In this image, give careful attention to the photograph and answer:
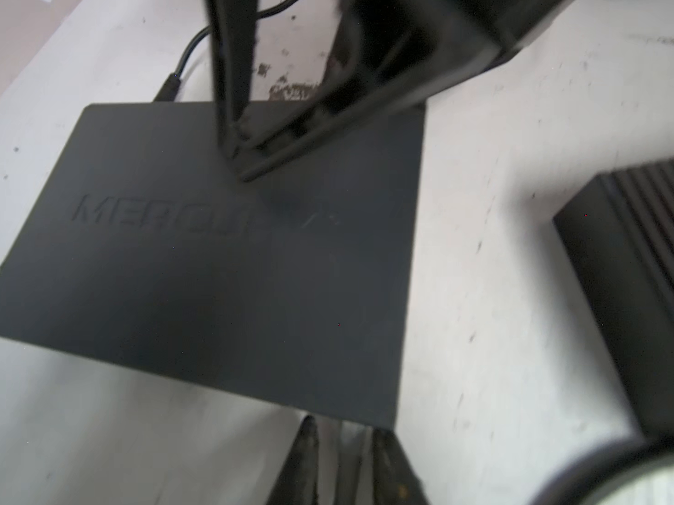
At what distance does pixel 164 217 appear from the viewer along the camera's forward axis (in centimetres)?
12.3

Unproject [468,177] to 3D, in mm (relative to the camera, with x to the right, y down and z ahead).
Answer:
(53, -28, 125)

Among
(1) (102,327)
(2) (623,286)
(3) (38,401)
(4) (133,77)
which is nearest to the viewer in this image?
(2) (623,286)

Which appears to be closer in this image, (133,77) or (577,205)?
(577,205)

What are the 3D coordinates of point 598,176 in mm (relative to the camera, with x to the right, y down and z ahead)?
(75, -20, 87)

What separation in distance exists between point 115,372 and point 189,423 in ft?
0.137

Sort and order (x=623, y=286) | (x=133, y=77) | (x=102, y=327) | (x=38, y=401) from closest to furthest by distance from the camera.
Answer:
(x=623, y=286) < (x=102, y=327) < (x=38, y=401) < (x=133, y=77)

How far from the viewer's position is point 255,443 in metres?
0.107

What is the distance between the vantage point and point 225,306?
10.3cm

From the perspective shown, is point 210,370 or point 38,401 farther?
point 38,401

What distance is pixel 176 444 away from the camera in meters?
0.112

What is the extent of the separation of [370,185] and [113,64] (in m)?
0.206

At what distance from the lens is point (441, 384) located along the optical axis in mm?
101

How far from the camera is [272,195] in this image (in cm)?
11.6

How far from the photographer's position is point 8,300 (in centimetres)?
12.2

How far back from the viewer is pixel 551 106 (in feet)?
0.420

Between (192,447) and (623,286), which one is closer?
(623,286)

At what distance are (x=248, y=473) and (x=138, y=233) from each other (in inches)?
3.59

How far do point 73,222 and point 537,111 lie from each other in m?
0.199

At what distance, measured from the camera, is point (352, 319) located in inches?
3.66

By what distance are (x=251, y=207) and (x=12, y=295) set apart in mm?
100

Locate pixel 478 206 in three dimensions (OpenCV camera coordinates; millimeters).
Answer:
(55, -17, 119)

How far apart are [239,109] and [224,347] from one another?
0.068m
